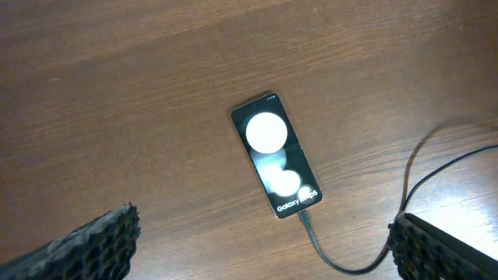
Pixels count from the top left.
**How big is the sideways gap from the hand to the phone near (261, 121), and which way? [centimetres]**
1 left

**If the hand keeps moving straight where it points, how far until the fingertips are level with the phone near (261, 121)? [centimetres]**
27

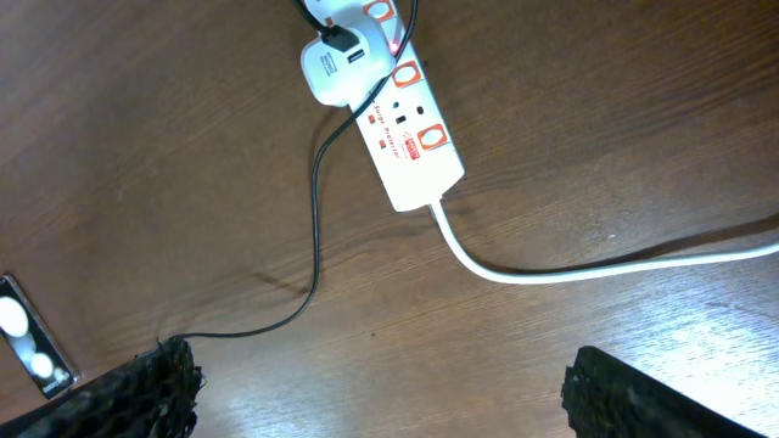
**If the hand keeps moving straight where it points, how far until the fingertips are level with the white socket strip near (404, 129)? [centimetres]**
25

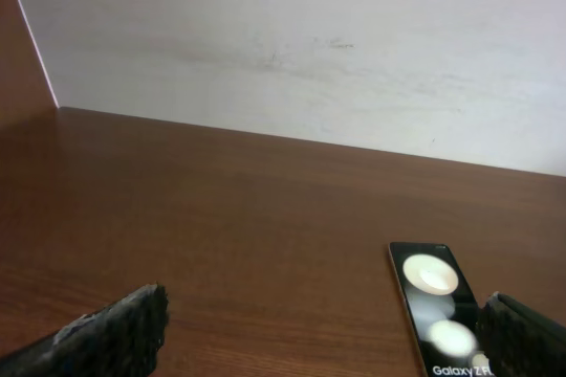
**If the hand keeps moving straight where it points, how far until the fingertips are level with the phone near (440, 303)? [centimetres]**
17

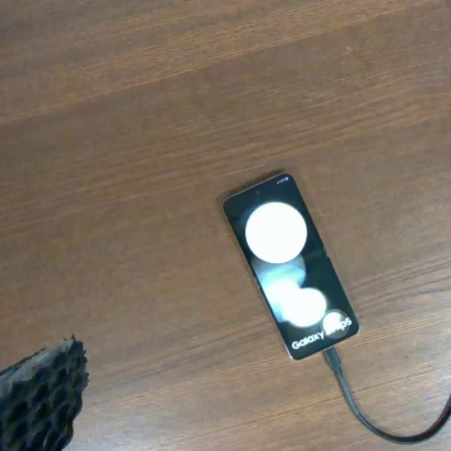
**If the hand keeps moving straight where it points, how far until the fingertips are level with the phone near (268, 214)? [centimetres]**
27

